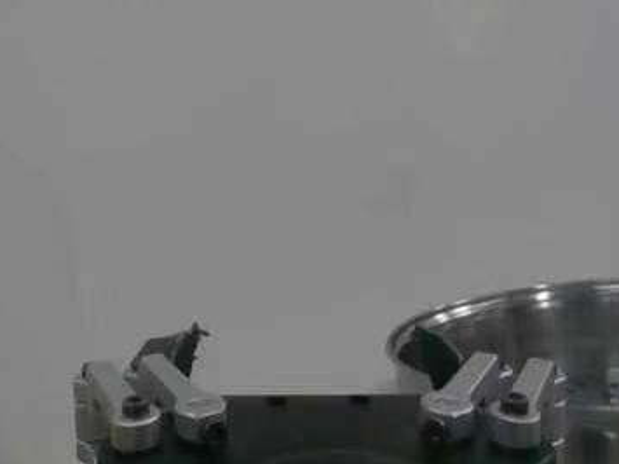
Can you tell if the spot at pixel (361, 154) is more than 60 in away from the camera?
No.

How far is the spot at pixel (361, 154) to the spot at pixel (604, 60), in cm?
Approximately 29 cm.

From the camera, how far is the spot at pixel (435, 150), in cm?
Approximately 64 cm.

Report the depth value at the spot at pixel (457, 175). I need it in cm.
Approximately 65 cm.

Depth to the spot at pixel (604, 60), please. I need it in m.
Approximately 0.64 m.

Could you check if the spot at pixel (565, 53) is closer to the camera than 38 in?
Yes.

